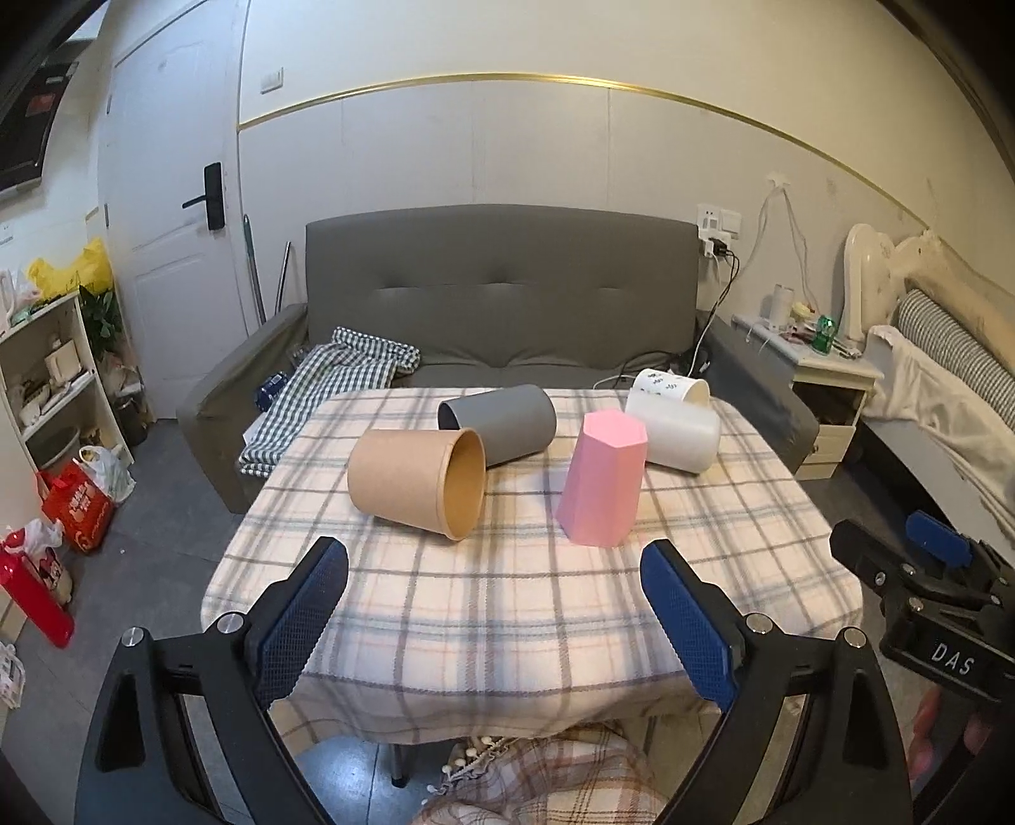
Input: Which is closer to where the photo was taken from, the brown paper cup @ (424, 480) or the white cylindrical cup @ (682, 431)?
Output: brown paper cup
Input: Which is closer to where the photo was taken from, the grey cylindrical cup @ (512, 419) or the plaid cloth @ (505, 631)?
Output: plaid cloth
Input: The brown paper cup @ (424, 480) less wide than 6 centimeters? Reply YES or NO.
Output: NO
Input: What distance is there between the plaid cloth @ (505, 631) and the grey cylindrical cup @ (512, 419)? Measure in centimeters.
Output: 19
